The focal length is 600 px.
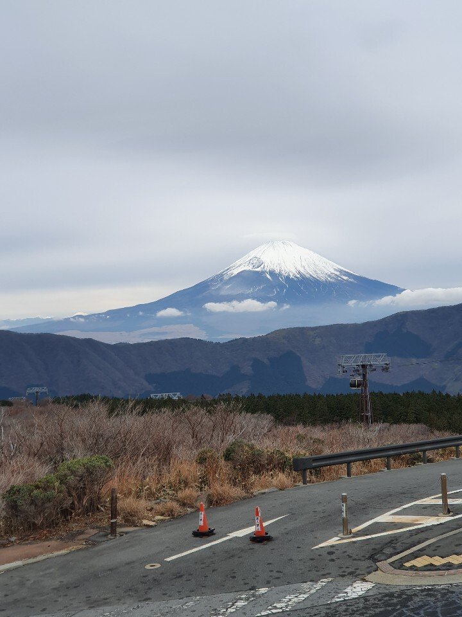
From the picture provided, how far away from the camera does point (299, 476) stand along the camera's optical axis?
1669 centimetres

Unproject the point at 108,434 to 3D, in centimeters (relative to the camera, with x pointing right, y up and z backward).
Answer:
(-385, -395, -1881)

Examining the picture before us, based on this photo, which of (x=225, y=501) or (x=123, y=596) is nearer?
(x=123, y=596)

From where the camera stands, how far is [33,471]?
14.8 m

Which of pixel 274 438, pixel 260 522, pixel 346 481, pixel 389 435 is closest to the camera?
pixel 260 522

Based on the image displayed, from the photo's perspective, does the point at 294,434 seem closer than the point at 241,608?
No

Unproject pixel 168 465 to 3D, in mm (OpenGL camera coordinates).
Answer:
(-1781, -4466, -17000)

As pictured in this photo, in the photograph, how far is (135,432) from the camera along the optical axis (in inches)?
765

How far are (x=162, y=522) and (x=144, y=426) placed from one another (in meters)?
9.19

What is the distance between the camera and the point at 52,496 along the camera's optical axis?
461 inches

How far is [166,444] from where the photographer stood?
19.7 meters

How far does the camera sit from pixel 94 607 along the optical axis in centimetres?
759

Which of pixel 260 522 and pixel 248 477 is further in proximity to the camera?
pixel 248 477

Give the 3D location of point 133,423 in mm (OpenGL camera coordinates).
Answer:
(-3233, -3785, -19734)

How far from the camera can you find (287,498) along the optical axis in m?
13.8

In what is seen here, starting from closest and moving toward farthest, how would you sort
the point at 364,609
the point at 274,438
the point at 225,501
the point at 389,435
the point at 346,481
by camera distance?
the point at 364,609 < the point at 225,501 < the point at 346,481 < the point at 274,438 < the point at 389,435

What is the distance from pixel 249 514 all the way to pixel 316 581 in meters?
4.42

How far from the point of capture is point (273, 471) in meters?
16.5

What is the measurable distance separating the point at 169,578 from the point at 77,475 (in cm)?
459

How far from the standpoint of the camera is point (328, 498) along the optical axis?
1345 cm

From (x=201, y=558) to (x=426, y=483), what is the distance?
24.9ft

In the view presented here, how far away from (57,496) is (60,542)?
3.78 feet

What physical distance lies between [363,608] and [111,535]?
576cm
